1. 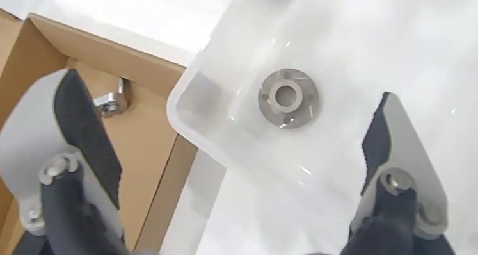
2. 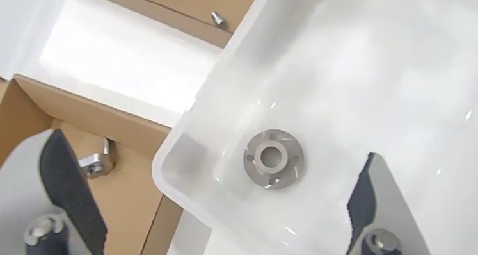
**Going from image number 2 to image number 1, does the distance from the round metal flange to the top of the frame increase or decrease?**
decrease

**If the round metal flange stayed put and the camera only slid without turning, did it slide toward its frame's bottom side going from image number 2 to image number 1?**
yes

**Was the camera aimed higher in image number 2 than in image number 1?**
yes

